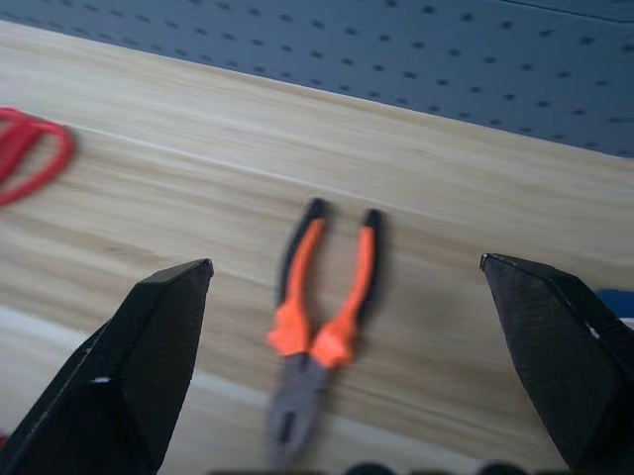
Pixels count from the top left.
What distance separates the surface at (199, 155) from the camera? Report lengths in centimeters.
27.2 cm
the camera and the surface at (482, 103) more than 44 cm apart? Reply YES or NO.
NO
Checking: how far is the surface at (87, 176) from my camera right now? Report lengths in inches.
10.2 in
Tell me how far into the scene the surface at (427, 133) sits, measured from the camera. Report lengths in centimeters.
29.5 cm
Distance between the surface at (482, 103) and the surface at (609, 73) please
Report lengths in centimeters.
7.5 cm
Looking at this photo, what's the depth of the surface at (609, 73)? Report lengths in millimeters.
246 mm
